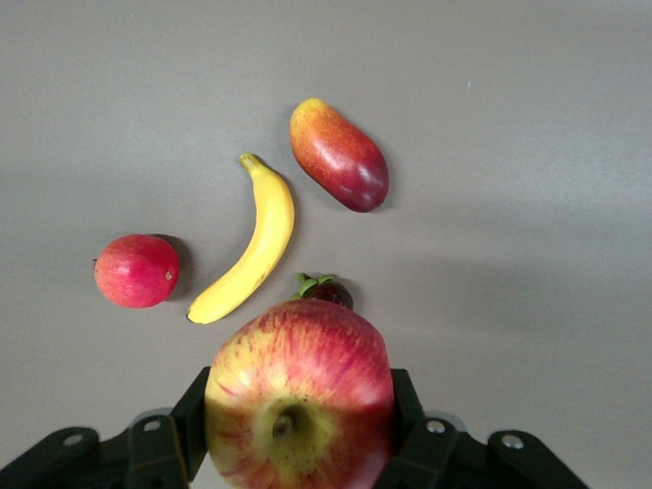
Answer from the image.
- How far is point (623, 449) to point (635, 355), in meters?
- 0.113 m
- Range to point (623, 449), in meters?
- 0.442 m
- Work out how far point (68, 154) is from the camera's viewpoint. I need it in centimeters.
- 43.3 cm
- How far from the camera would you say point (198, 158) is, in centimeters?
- 42.4 cm
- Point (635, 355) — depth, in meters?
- 0.423 m
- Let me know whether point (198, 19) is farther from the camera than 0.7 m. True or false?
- false
